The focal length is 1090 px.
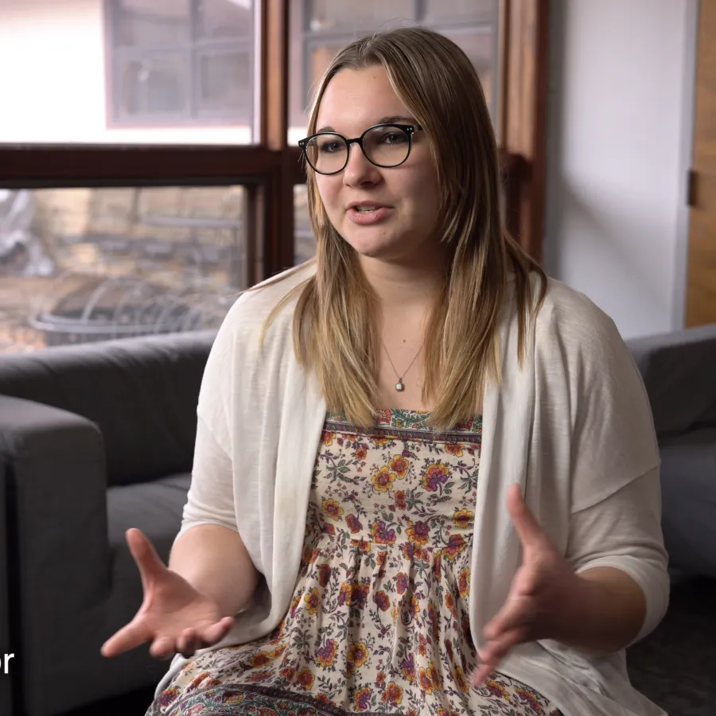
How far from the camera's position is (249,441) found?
1352 mm

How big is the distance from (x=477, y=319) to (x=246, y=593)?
44 cm

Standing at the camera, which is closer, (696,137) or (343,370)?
(343,370)

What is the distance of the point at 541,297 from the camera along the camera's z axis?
4.34 feet

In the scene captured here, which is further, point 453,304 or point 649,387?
point 649,387

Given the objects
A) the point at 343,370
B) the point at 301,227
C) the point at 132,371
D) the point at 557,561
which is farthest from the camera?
the point at 301,227

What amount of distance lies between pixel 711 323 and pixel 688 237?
347 millimetres

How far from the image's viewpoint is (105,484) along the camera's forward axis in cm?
224

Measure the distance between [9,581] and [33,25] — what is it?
1748mm

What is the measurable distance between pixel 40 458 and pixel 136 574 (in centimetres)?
36

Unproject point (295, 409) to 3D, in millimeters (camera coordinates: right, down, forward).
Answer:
(-76, 63, 1332)

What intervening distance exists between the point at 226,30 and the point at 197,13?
12 centimetres

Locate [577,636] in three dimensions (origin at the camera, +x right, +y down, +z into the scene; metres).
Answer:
(0.24, 0.30, 1.16)

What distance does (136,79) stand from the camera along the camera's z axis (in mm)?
3494

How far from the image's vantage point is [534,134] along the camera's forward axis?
15.0 ft

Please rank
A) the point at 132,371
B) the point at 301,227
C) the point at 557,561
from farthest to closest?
the point at 301,227 > the point at 132,371 > the point at 557,561

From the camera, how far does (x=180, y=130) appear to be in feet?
11.8

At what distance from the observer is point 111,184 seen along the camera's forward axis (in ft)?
11.1

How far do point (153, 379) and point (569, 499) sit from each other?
1864 millimetres

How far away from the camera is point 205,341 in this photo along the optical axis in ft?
10.3

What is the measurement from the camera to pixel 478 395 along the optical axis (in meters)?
1.30

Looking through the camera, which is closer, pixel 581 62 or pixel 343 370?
pixel 343 370

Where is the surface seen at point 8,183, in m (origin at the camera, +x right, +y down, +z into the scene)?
(-1.00, -0.50, 3.11)
